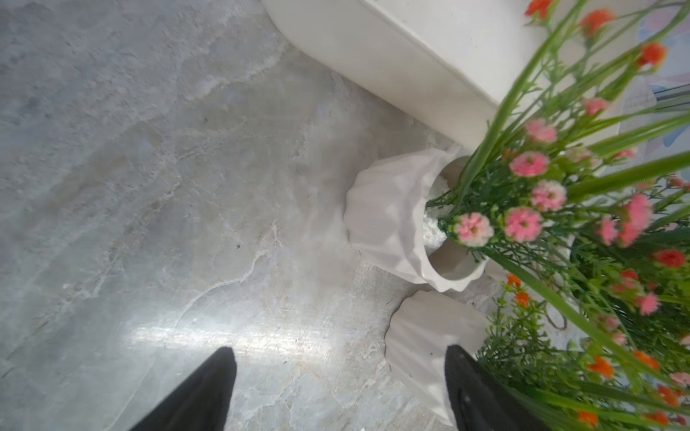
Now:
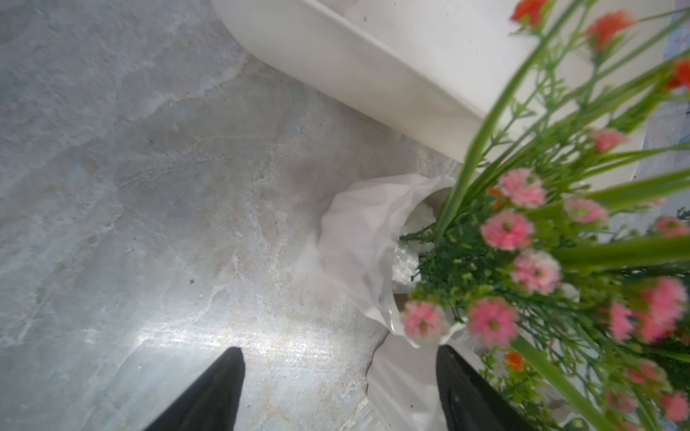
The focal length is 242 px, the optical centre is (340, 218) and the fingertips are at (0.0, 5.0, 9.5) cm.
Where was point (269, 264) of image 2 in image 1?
[303, 234]
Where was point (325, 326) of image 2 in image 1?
[350, 291]
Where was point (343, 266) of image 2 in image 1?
[372, 229]
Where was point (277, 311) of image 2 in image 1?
[310, 276]
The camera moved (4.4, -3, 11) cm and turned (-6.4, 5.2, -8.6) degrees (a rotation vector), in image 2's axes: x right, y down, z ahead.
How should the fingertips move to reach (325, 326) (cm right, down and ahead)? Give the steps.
Same point in image 1: (350, 291)
Lens distortion: small
With the camera's turn undone = (350, 291) rotated by (6.4, -5.2, 8.6) degrees = (319, 262)
Parallax in y = 262 - 326 = -64 px
Pixels from centre = 262 - 218 = 44 px
Depth = (focal length * move down - pixels from centre * move ahead) / parallax = (242 * (-3) - 44 * 11) / (-64) = (-726 - 484) / (-64) = -1210 / (-64) = 18.9 cm
Right of the camera: about -1.2 cm
Down from the camera: about 7.9 cm
From the fingertips = (right, down, depth) - fingertips = (-1.2, 7.9, 18.9) - (0.0, 5.0, 9.5) = (-1.2, 2.9, 9.4) cm
Between the fingers? no
